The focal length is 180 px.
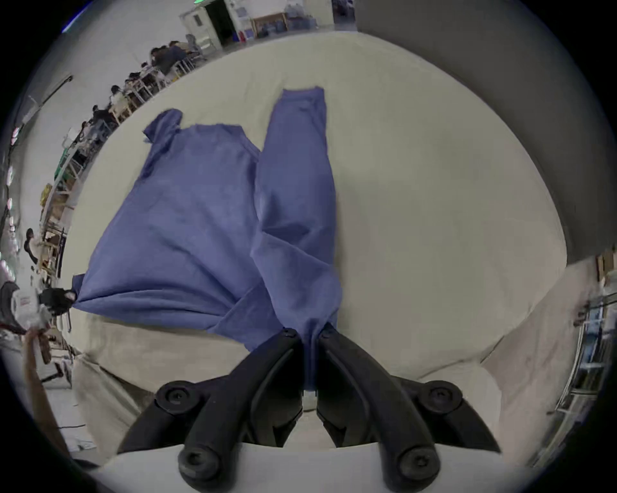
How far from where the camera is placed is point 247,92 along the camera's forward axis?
12.16 inches

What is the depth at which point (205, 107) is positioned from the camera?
0.32 metres

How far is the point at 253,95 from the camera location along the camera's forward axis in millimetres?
299

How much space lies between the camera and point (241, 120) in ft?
0.90

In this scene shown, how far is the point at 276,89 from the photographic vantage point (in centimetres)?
29.4

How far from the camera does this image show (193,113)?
32.2 centimetres

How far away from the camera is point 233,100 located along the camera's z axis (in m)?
0.31

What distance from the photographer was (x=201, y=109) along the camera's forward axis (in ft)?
1.06
